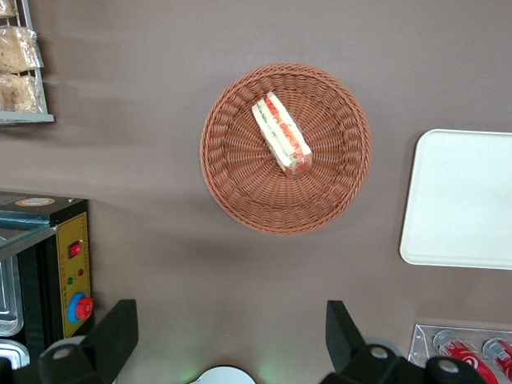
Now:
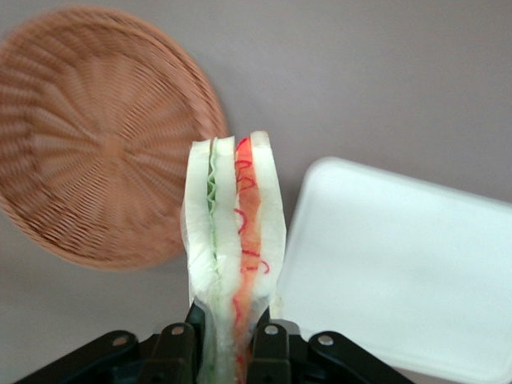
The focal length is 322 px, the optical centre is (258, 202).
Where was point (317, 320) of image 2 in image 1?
[436, 247]
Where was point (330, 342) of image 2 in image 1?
on the gripper
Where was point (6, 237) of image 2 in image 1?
[210, 229]
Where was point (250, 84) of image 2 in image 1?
[367, 90]
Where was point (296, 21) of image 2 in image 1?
[393, 41]
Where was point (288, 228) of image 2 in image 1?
[406, 184]
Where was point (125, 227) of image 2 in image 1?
[295, 205]
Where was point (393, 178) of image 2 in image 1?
[477, 133]
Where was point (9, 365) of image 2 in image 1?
[219, 321]
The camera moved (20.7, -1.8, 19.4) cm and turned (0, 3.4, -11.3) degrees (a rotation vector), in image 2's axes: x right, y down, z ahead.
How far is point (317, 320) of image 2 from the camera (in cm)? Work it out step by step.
In image 1: (436, 247)
Lens distortion: small
With the camera's turn undone = (436, 247) rotated by (0, -3.4, 11.3) degrees = (400, 277)
Disparity in x = 400 - 317 = 83 px
Pixels from centre = 400 - 258 = 142 px
Depth = (focal length * move right - pixels from centre * move ahead) / disparity = (322 * 20.7 - 142 * 19.4) / 83 = (6665.4 - 2754.8) / 83 = 3910.6 / 83 = 47.1 cm
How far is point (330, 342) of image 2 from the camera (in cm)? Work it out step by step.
In image 1: it moves with the camera, so can't triangulate
Depth ≈ 10.7 cm
